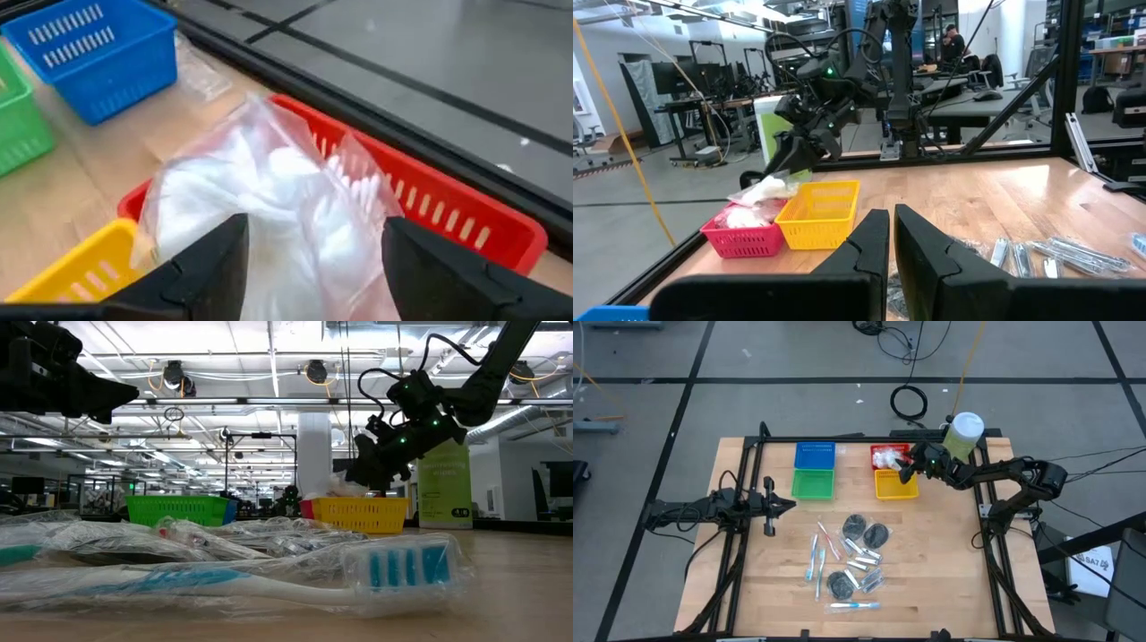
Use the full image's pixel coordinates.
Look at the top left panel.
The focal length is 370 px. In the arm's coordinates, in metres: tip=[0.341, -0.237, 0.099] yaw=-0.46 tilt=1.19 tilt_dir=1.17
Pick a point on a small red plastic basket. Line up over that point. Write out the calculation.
Small red plastic basket: pixel (449, 215)
Going straight down, the gripper lands at: (320, 289)
Error right in the picture ~ 0.062 m
Error up in the picture ~ 0.043 m
Picture right, in the arm's axes = (cos(yaw), sin(yaw)) = (cos(-0.46), sin(-0.46)) = (0.896, -0.444)
Picture up, in the arm's axes = (-sin(yaw), cos(yaw)) = (0.444, 0.896)
Move = error right * picture right + error up * picture up = 0.062 * (0.896, -0.444) + 0.043 * (0.444, 0.896) = (0.075, 0.011) m
New position = tip + move = (0.341, -0.237) + (0.075, 0.011) = (0.416, -0.226) m
Distance to move = sqrt(0.075**2 + 0.011**2) = 0.076 m
Already lined up (within 0.02 m)? 0.076 >= 0.02, so no
